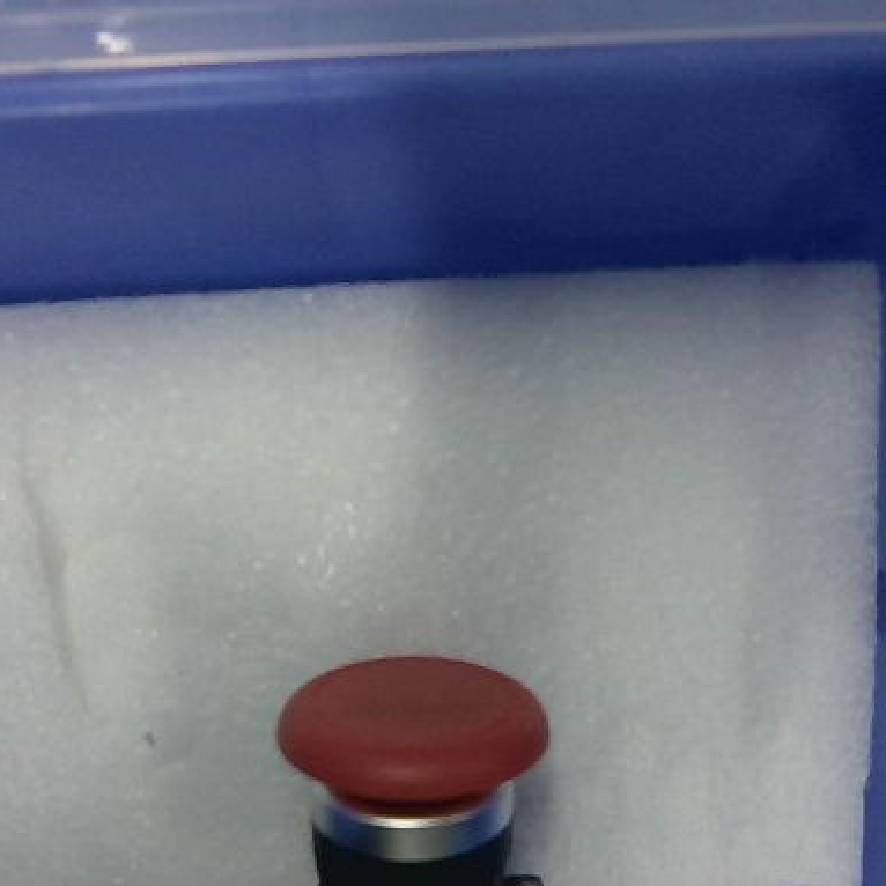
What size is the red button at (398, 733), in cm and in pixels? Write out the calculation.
Physical size ≈ 3.9 cm
Edges: (278, 733), (547, 733)
Size in the image = 547 − 278 = 269 px
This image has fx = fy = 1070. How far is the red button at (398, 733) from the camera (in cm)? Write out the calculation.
Distance = focal length × physical size ÷ size in the image = 1070 × 3.9 ÷ 269 = 15.5 cm
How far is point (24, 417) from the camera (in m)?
0.162
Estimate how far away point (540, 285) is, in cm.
16.8
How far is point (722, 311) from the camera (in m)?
0.172
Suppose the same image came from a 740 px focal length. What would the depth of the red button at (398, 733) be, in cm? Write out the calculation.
Distance = focal length × physical size ÷ size in the image = 740 × 3.9 ÷ 269 = 10.7 cm
